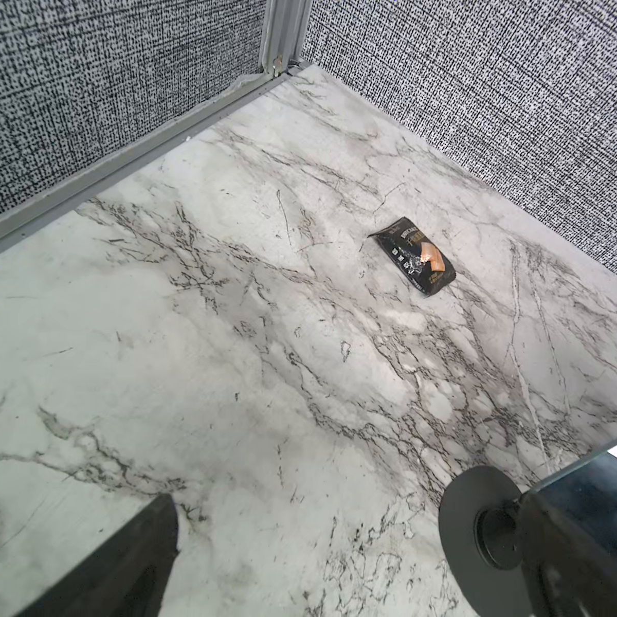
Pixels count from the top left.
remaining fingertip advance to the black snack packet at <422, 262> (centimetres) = 23.0
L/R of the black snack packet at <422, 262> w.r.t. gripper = right
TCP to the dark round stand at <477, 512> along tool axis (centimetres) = 8.7
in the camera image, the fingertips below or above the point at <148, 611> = above
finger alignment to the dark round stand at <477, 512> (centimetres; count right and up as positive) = 8.9, -12.6
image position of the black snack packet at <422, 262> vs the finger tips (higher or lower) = higher
